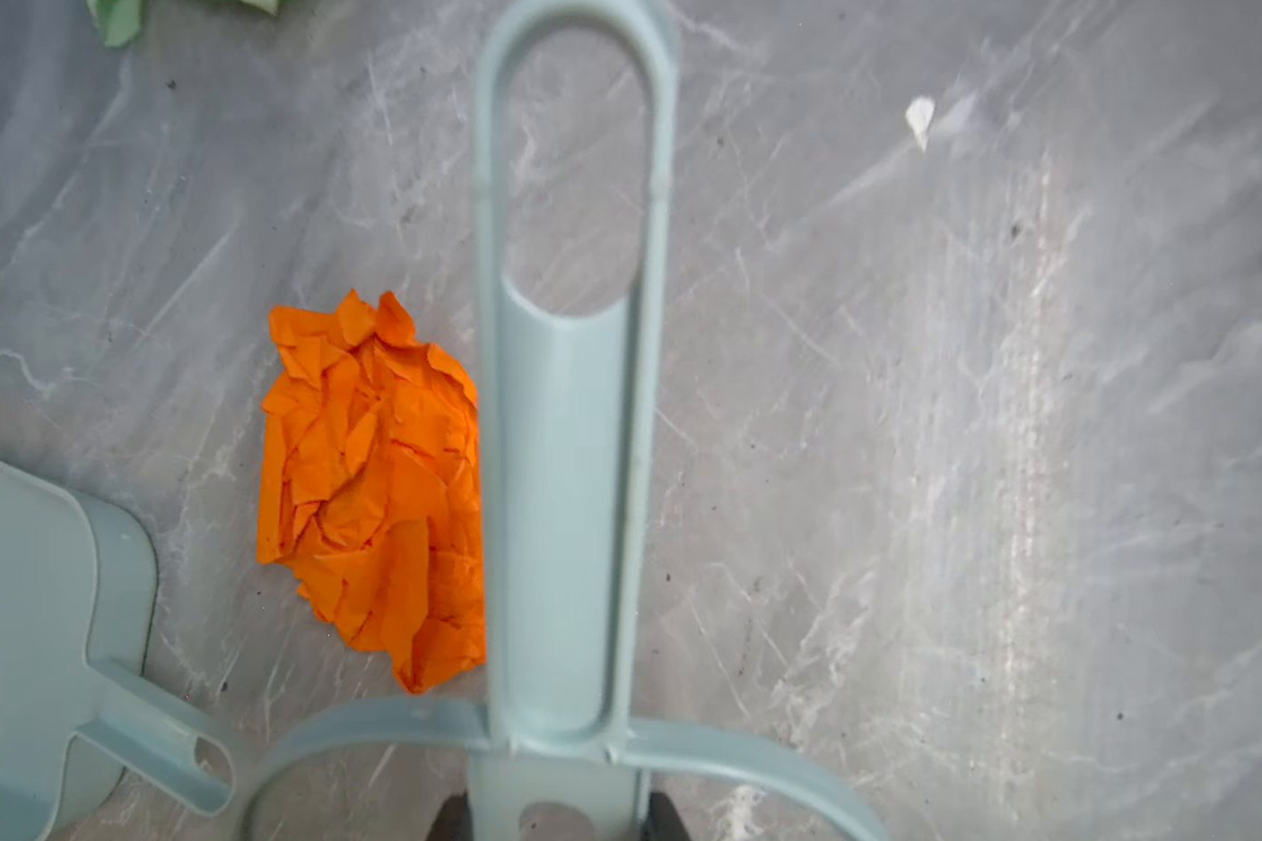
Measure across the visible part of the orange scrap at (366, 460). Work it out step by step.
Actual size ≈ 10.3 cm
Endpoints: (362, 301), (372, 650)
Size in pixels = √((372 − 362)² + (650 − 301)²) = 349 px
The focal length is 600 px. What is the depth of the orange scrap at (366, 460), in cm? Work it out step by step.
Distance = focal length × actual size / size in pixels = 600 × 10.3 / 349 = 17.7 cm
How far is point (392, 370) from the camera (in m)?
0.190
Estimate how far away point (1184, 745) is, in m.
0.150
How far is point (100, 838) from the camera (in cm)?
22.8
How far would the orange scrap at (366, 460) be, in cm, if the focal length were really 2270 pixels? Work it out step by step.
Distance = focal length × actual size / size in pixels = 2270 × 10.3 / 349 = 67.0 cm
